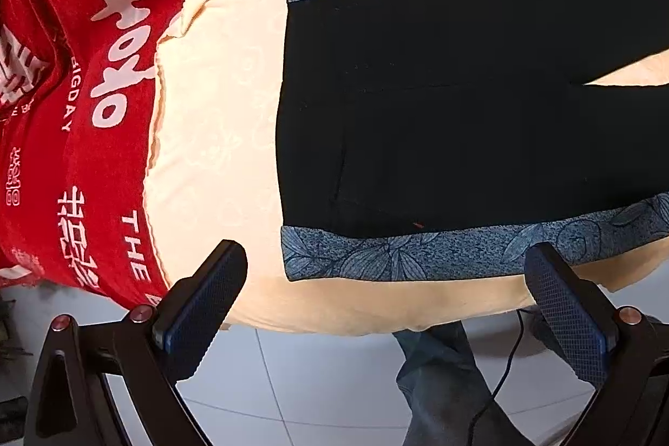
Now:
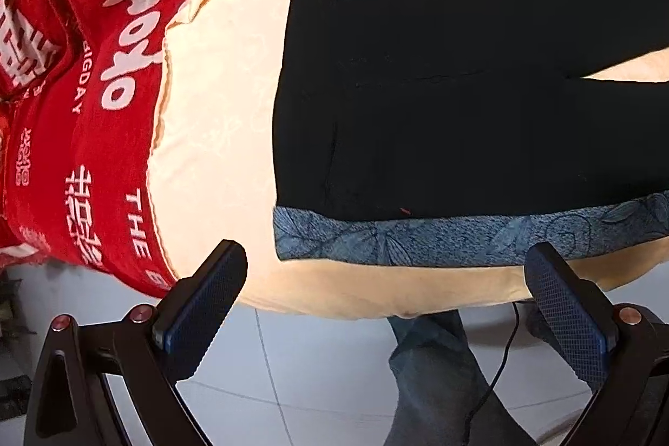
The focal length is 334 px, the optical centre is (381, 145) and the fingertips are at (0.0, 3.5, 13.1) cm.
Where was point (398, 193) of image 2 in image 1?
[406, 200]
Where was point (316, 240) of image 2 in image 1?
[327, 258]
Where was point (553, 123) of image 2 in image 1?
[559, 129]
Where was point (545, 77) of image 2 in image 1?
[549, 85]
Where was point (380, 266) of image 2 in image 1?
[393, 281]
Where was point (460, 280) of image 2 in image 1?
[474, 291]
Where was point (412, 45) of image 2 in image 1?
[417, 55]
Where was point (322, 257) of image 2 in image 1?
[333, 275]
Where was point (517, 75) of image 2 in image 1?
[522, 83]
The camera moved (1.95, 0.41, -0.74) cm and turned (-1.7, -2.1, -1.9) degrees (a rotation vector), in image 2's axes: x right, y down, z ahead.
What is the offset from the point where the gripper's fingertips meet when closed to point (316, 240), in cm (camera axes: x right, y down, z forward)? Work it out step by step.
Same point in image 1: (327, 258)
Lens distortion: small
Corrected for the turn = (327, 258) rotated by (1.7, 2.1, 1.9) degrees = (336, 245)
Parallax in x = 336 - 316 = 20 px
Pixels from centre = 336 - 381 = -45 px
Depth = (focal length · move right - pixels from centre · move ahead) / parallax = (334 · 1.95 - (-45) · (-0.74)) / 20 = (651.3 - 33.3) / 20 = 618 / 20 = 30.9 cm
Right of the camera ≈ -6.3 cm
Down from the camera ≈ 9.1 cm
From the fingertips = (right, down, depth) - fingertips = (-6.3, 9.1, 30.9) - (0.0, 3.5, 13.1) = (-6.3, 5.6, 17.8) cm
If I closed now, would that point be between the fingertips? no
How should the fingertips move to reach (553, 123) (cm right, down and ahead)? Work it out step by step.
Same point in image 1: (559, 129)
Lens distortion: too large to triangulate
Estimated depth ≈ 29.4 cm
Right of the camera ≈ 16.8 cm
Down from the camera ≈ -2.2 cm
From the fingertips = (right, down, depth) - fingertips = (16.8, -2.2, 29.4) - (0.0, 3.5, 13.1) = (16.8, -5.7, 16.3) cm
If I closed now, would that point be between the fingertips? no
